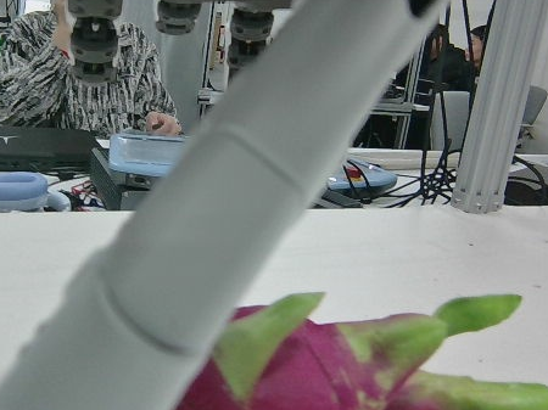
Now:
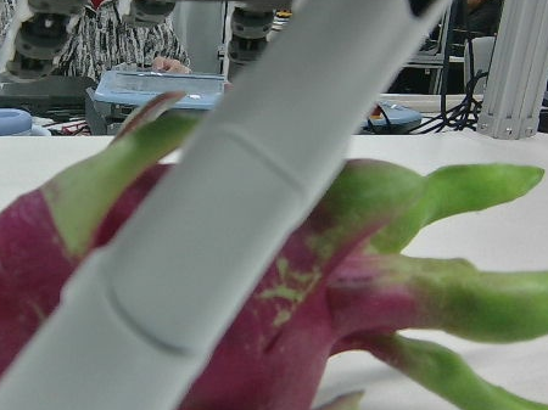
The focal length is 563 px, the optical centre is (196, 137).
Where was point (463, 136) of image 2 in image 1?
[439, 210]
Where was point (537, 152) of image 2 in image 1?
[503, 228]
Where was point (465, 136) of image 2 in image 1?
[441, 210]
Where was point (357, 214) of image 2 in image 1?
[405, 356]
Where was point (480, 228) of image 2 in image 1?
hidden
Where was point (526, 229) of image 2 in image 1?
hidden
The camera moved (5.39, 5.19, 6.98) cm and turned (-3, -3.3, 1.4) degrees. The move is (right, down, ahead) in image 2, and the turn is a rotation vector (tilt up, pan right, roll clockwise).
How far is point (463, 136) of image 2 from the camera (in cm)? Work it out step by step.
Same point in image 1: (439, 210)
Lens distortion: small
Without the rotation = (439, 210) rotated by (3, 3.3, -1.4) degrees = (479, 175)
Parallax in y = 175 − 136 = 39 px
Pixels from centre = 175 − 137 = 38 px
Depth = (focal length × move down − pixels from centre × move ahead) ÷ parallax = (563 × 5.19 − 38 × 6.98) ÷ 39 = (2921.97 − 265.24) ÷ 39 = 2656.73 ÷ 39 = 68.1 cm
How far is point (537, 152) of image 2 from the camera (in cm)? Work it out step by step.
Same point in image 1: (503, 228)
Lens distortion: small
Without the rotation = (503, 228) rotated by (3, 3.3, -1.4) degrees = (546, 192)
Parallax in y = 192 − 152 = 40 px
Pixels from centre = 192 − 137 = 55 px
Depth = (focal length × move down − pixels from centre × move ahead) ÷ parallax = (563 × 5.19 − 55 × 6.98) ÷ 40 = (2921.97 − 383.9) ÷ 40 = 2538.07 ÷ 40 = 63.5 cm
